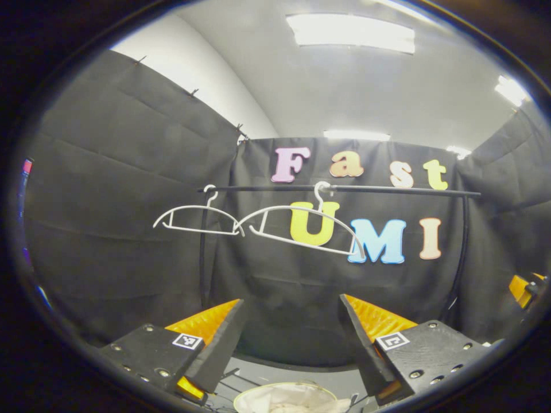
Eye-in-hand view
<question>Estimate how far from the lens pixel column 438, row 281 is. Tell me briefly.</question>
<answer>Approximately 759 millimeters.</answer>
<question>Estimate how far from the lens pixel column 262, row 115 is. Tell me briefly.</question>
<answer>Approximately 2303 millimeters.</answer>
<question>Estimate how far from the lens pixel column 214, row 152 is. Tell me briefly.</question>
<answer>Approximately 1280 millimeters.</answer>
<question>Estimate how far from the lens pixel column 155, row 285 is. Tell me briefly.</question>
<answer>Approximately 772 millimeters.</answer>
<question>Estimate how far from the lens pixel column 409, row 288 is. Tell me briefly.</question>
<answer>Approximately 824 millimeters.</answer>
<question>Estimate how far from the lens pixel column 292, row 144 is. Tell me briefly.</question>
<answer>Approximately 1388 millimeters.</answer>
